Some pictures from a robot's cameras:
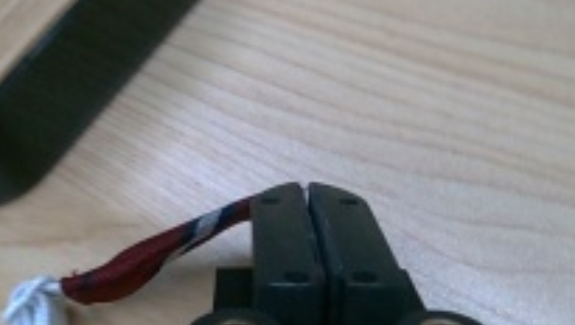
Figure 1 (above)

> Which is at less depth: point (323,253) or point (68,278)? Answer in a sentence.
I'd say point (323,253).
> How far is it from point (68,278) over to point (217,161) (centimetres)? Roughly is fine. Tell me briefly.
Close to 4cm.
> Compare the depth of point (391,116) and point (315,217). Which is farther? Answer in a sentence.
That's point (391,116).
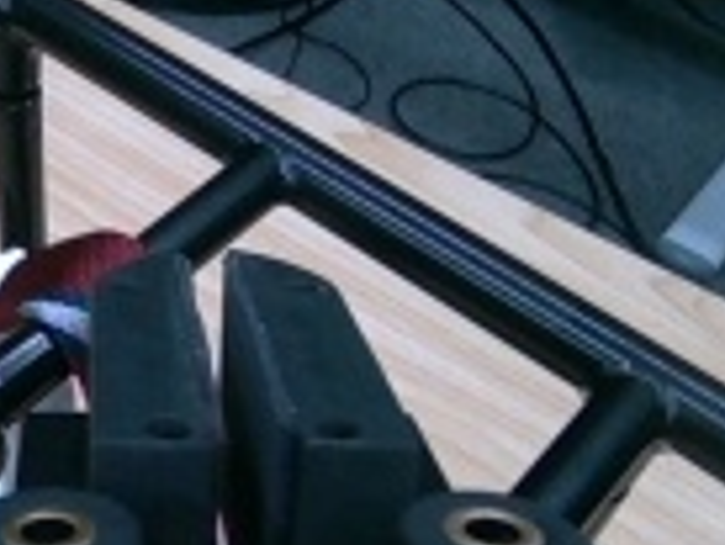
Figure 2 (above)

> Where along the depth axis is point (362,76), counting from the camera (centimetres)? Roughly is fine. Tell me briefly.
157cm, roughly.
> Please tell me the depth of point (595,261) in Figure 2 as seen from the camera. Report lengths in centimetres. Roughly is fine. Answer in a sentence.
The depth is 42cm.
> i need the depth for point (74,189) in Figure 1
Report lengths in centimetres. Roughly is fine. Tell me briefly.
Looks like 13cm.
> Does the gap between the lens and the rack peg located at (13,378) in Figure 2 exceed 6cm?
yes
